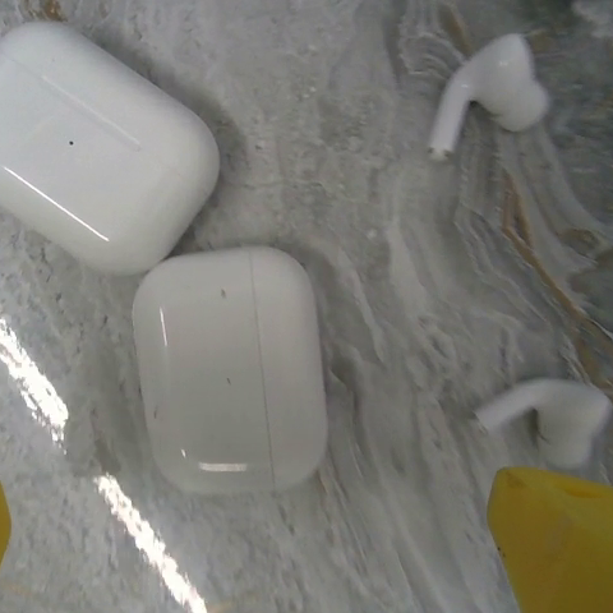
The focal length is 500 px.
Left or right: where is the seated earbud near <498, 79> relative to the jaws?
Right, judging by the image.
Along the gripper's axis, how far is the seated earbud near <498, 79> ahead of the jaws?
Estimated 6.1 centimeters.
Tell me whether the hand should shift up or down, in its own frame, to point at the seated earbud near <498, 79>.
It's up in the gripper's frame.
